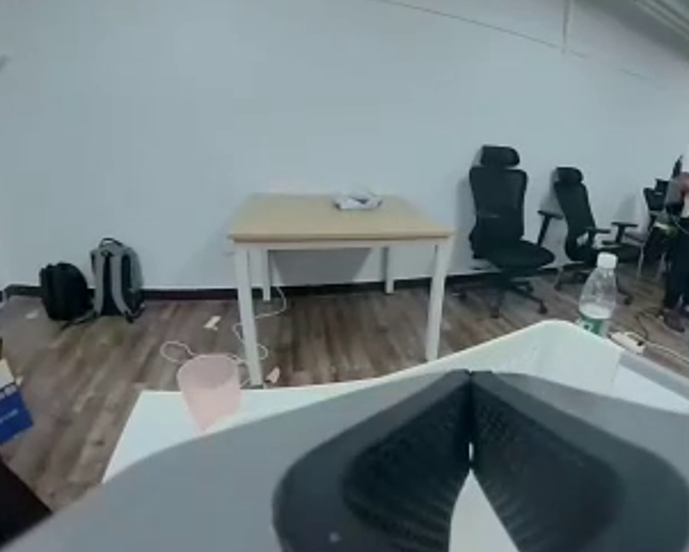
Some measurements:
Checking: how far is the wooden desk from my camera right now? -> ~1.73 m.
